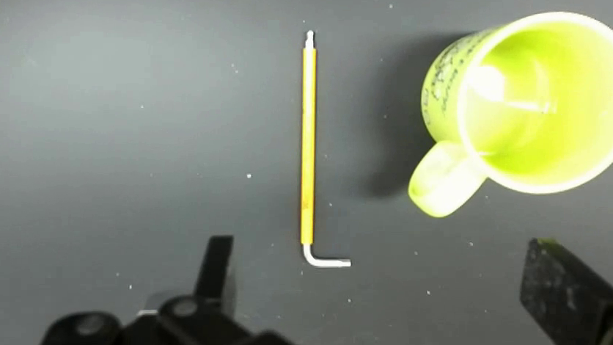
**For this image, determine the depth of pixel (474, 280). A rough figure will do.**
38 centimeters

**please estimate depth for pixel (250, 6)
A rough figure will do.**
35 centimeters

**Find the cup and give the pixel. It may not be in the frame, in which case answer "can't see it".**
(551, 102)

